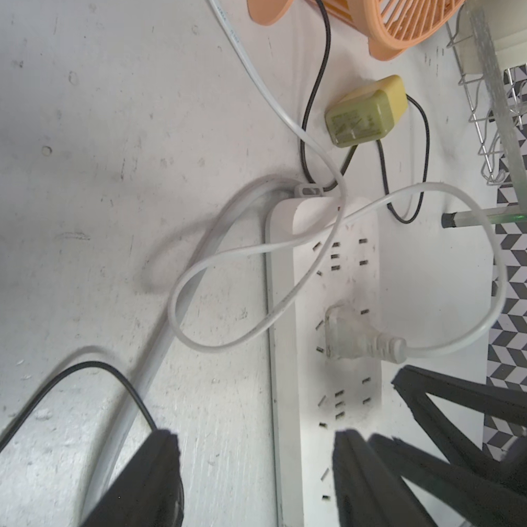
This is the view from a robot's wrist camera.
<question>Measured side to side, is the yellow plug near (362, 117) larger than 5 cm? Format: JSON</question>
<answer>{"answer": false}</answer>
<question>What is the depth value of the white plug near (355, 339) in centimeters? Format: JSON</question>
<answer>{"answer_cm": 19.7}</answer>
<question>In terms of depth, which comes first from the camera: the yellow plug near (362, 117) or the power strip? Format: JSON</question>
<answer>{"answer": "power strip"}</answer>
